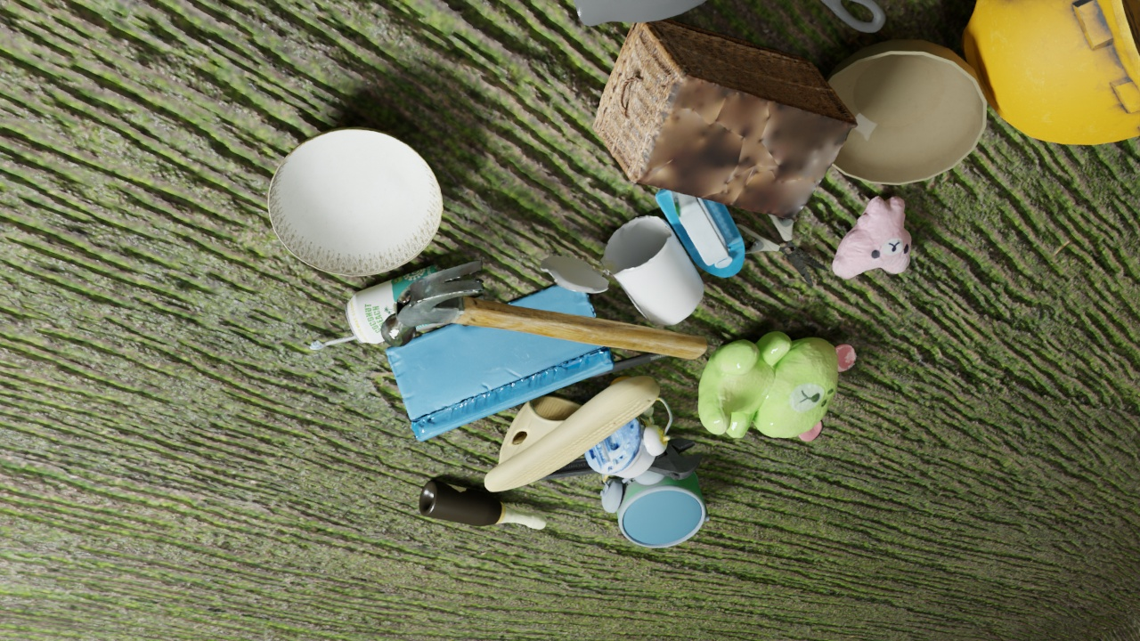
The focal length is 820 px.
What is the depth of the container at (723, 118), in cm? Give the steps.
Edges: (605, 86), (839, 153)
Actual span ≈ 21.4 cm
Apparent span = √((839 − 605)² + (153 − 86)²) = 243 px
Depth = focal length × actual span / apparent span = 820 × 21.4 / 243 = 72.2 cm
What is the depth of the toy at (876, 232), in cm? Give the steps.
Edges: (892, 196), (892, 274)
Actual span ≈ 8.6 cm
Apparent span = 274 − 196 = 78 px
Depth = focal length × actual span / apparent span = 820 × 8.6 / 78 = 90.4 cm
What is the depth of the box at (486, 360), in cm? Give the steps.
Edges: (398, 389), (594, 315)
Actual span ≈ 23.3 cm
Apparent span = √((594 − 398)² + (389 − 315)²) = 210 px
Depth = focal length × actual span / apparent span = 820 × 23.3 / 210 = 91.0 cm
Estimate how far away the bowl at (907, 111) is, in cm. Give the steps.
Edges: (837, 95), (985, 96)
Actual span ≈ 13.9 cm
Apparent span = √((985 − 837)² + (96 − 95)²) = 148 px
Depth = focal length × actual span / apparent span = 820 × 13.9 / 148 = 77.0 cm
